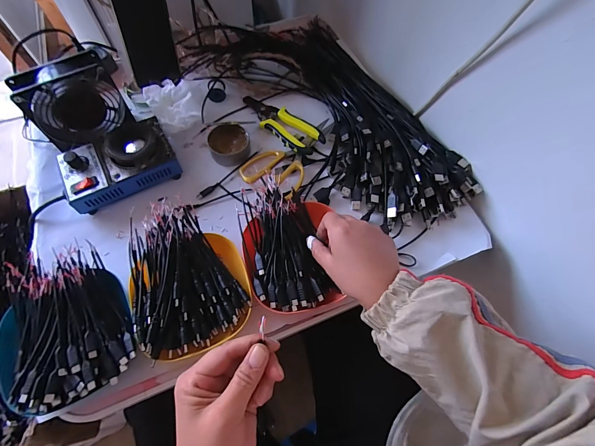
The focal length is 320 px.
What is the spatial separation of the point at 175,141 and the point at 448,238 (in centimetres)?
44.4

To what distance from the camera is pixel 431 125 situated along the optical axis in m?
0.51

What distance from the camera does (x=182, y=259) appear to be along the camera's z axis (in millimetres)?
383

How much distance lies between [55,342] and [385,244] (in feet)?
1.21

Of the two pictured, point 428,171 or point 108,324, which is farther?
point 428,171

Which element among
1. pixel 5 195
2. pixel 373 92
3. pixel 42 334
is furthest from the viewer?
pixel 5 195

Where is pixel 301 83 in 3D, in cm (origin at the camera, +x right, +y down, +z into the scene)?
(0.6, -24.5, 56.5)

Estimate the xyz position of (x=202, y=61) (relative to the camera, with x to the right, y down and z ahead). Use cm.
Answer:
(-16.1, -27.3, 54.2)

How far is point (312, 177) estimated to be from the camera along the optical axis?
1.596ft

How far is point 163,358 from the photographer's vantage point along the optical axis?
34.6cm

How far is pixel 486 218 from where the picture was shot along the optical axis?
1.539 feet

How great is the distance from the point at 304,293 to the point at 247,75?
1.303ft

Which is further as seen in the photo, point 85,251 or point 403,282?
point 85,251

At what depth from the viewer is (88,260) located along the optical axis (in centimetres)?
39.0

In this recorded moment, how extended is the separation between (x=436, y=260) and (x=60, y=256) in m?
0.48

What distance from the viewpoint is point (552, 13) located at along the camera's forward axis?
299 mm

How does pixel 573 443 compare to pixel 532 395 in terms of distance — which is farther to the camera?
pixel 532 395

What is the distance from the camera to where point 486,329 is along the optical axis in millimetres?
303

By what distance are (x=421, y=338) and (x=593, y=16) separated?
12.34 inches

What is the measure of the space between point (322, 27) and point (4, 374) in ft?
2.39

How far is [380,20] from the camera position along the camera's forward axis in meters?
0.54

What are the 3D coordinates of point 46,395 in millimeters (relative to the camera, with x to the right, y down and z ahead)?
(-245, 168, 312)

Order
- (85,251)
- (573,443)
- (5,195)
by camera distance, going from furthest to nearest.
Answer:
(5,195), (85,251), (573,443)
